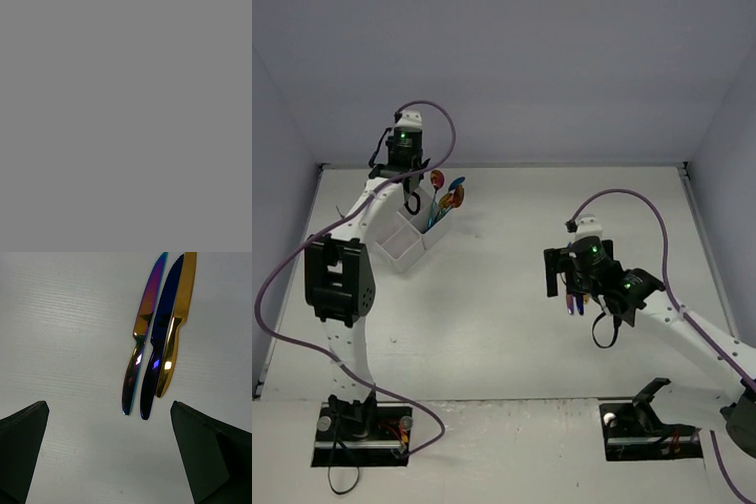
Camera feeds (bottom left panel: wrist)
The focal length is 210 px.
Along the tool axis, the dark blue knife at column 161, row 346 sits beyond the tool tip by 12.1 cm.
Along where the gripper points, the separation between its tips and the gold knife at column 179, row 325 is 13.9 cm.
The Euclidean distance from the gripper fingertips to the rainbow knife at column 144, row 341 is 14.2 cm.
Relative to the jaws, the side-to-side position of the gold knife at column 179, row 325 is 8.9 cm right.
